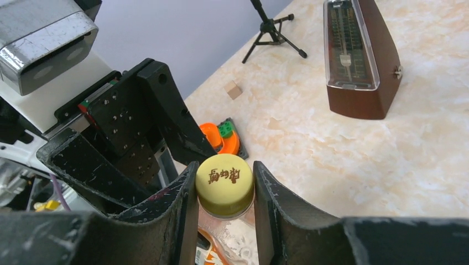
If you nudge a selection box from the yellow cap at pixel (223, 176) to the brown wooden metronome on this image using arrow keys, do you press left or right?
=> right
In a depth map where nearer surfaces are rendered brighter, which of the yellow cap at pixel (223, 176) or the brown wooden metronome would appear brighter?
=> the yellow cap
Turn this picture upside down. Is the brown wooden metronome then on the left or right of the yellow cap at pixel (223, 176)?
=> left
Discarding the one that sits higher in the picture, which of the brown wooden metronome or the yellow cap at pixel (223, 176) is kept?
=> the yellow cap
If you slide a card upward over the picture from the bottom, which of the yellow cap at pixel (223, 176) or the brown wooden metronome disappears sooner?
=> the yellow cap
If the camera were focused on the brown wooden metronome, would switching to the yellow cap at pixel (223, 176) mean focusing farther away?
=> no
